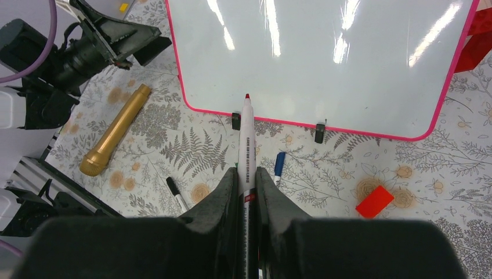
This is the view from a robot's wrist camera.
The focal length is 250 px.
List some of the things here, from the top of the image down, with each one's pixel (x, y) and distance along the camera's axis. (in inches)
red block: [479, 45]; 13.7 in
whiteboard with pink frame: [379, 68]; 13.0 in
blue capped marker: [279, 161]; 17.0 in
gold microphone: [93, 163]; 21.0 in
red block: [380, 198]; 14.2 in

